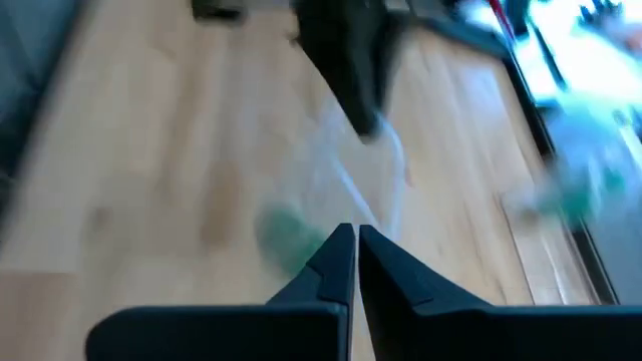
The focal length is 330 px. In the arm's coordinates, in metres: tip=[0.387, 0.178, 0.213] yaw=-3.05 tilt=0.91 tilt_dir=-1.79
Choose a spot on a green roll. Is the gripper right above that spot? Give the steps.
Green roll: at (286, 233)
Going straight down, the gripper lands at: (247, 310)
Gap right in the picture ≈ 0.031 m
Gap up in the picture ≈ 0.076 m
Picture right, in the arm's axes = (cos(yaw), sin(yaw)) = (cos(-3.05), sin(-3.05)) = (-0.996, -0.091)
Picture up, in the arm's axes = (-sin(yaw), cos(yaw)) = (0.091, -0.996)
Move = gap right * picture right + gap up * picture up = 0.031 * (-0.996, -0.091) + 0.076 * (0.091, -0.996) = (-0.024, -0.079) m
New position = tip + move = (0.387, 0.178) + (-0.024, -0.079) = (0.363, 0.099) m
Length of the move = sqrt((-0.024)^2 + (-0.079)^2) = 0.083 m
Lined up (within 0.02 m)? 0.083 >= 0.02, so no
